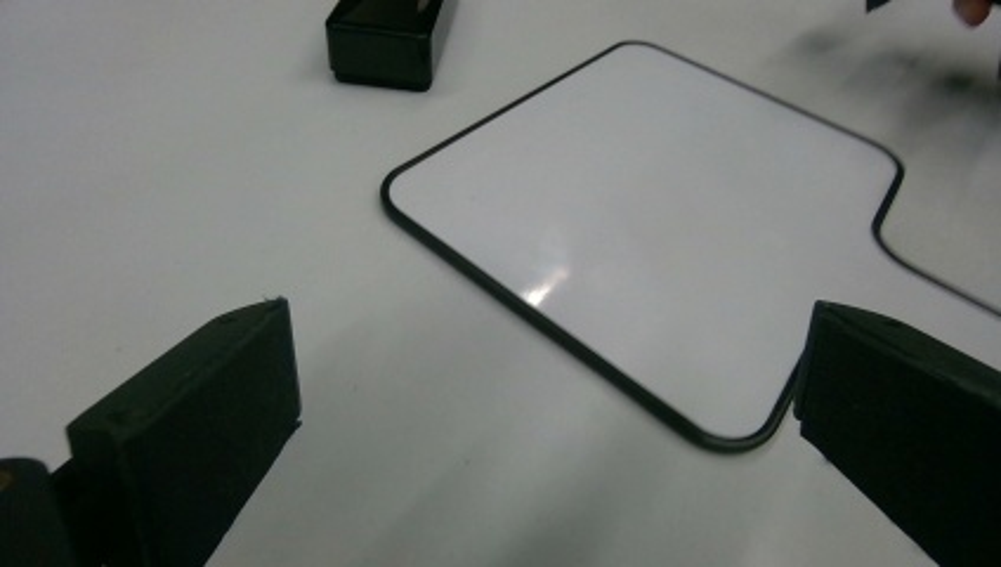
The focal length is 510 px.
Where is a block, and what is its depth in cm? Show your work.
Location: (385, 41)
Endpoints: (329, 46), (430, 46)
Size in the image = 430 - 329 = 101 px
Real size ≈ 4.9 cm
Distance = focal length * real size / size in the image = 510 * 4.9 / 101 = 24.7 cm
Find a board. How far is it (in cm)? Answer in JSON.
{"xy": [662, 223], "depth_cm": 20.7}
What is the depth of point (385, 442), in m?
0.143
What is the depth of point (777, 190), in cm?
22.9
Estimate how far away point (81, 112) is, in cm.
22.3
